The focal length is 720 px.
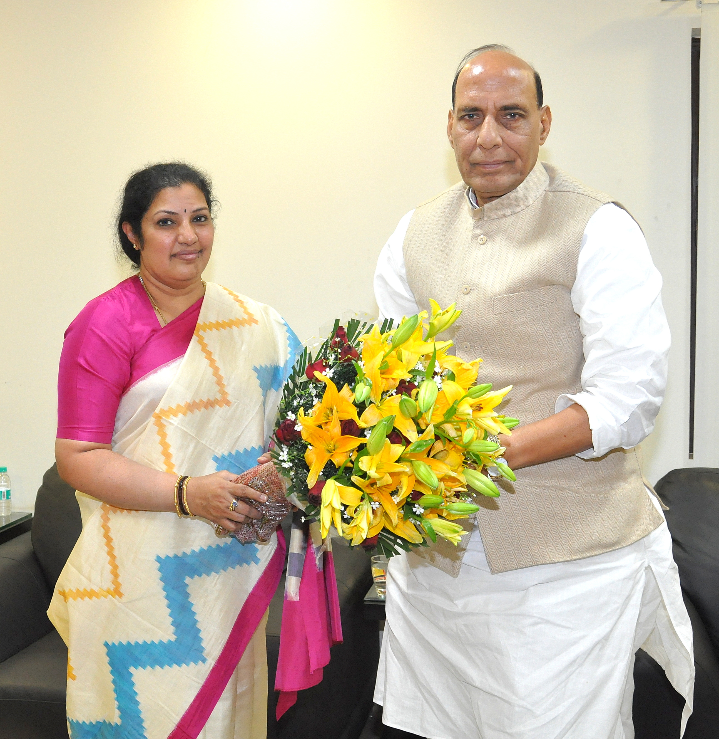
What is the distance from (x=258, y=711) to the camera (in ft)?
5.79

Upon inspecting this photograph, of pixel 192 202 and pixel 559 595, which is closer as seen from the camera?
pixel 559 595

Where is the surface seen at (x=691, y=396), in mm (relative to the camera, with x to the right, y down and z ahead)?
(1188, 98, 2574)

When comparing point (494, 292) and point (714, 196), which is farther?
point (714, 196)

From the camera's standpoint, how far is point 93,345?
159 centimetres

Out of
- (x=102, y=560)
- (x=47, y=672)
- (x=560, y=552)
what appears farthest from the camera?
(x=47, y=672)

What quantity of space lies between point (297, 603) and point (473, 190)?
1.00 meters

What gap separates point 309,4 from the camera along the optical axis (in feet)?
8.77

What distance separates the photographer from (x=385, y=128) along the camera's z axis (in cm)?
268

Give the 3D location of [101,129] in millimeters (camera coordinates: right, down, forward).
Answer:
(-1049, -976, 2924)

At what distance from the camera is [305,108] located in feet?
8.96

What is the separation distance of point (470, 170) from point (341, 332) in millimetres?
474

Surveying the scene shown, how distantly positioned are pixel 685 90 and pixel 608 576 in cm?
184

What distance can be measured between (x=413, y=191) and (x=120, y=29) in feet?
4.41

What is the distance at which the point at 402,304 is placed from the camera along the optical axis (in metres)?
1.61

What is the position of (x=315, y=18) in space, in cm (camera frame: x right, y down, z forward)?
(-16, -130, 267)

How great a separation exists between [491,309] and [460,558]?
50cm

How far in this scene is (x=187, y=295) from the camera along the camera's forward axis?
177 centimetres

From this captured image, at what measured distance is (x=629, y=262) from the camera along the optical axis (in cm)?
128

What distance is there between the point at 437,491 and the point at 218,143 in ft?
7.09

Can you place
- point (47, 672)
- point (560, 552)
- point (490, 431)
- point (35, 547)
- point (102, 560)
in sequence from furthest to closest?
point (35, 547) > point (47, 672) > point (102, 560) > point (560, 552) > point (490, 431)

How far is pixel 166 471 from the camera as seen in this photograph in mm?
1615
